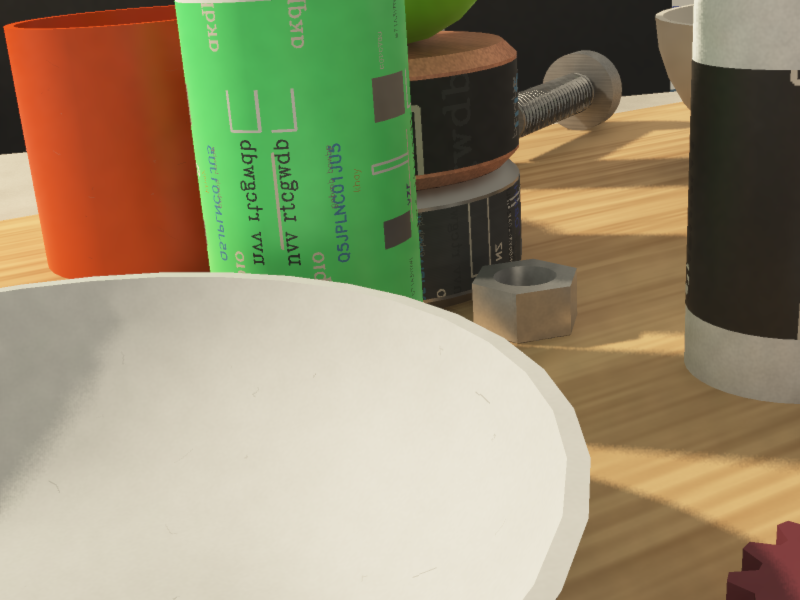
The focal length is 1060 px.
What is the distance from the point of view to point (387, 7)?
0.219 m

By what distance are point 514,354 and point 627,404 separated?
0.244 ft

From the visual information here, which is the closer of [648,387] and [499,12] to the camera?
[648,387]

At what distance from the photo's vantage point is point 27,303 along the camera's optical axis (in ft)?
0.717

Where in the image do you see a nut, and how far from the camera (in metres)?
[526,303], 0.268 metres

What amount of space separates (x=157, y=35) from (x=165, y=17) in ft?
0.248

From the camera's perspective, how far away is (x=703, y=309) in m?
0.237

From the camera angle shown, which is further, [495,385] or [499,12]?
[499,12]

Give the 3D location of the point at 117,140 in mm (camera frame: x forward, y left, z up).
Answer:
(325, 87, 49)

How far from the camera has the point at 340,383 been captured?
0.655ft

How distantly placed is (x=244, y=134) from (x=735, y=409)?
12.0 centimetres

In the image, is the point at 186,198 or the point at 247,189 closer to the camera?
the point at 247,189

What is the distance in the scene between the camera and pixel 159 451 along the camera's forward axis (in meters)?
0.206

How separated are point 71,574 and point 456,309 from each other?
0.481ft

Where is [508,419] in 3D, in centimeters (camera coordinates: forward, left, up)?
(16.3, -1.7, -1.8)

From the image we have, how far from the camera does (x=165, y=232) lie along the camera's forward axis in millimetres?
336

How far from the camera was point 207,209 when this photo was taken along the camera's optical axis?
0.235 metres

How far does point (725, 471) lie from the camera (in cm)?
20.4
